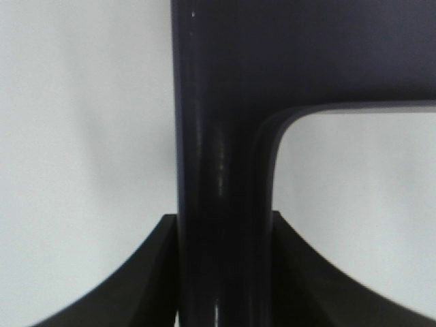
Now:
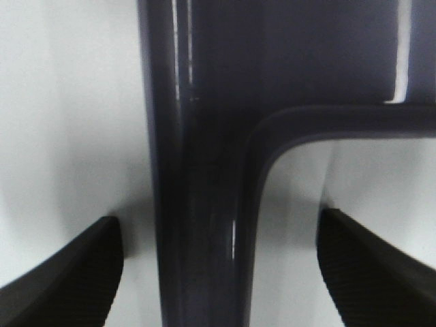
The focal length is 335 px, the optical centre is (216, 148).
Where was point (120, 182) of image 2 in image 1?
[171, 178]
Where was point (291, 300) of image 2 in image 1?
hidden
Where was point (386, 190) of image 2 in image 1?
[342, 179]
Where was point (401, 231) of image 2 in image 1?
[358, 208]
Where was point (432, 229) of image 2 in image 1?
[379, 207]
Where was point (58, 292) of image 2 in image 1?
on the gripper
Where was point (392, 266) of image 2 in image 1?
on the gripper
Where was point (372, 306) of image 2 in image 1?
on the gripper
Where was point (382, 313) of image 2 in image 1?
on the gripper
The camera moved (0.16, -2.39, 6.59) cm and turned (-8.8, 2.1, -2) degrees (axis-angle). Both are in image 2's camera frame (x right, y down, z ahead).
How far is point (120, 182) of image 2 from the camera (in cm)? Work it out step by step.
Match in image 1: (171, 178)
Lens distortion: small
With the camera's turn undone = (171, 178) rotated by (8.8, -2.1, 2) degrees = (158, 125)
Parallax in y = 125 − 182 = -57 px
Pixels from centre = 125 − 148 = -23 px
Depth = (focal length × move down − pixels from centre × move ahead) ÷ parallax = (335 × (-2.39) − (-23) × 6.59) ÷ (-57) = (-800.65 − (-151.57)) ÷ (-57) = -649.08 ÷ (-57) = 11.4 cm
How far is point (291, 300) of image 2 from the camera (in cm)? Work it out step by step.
Match in image 1: hidden, so can't triangulate
Depth ≈ 13.7 cm
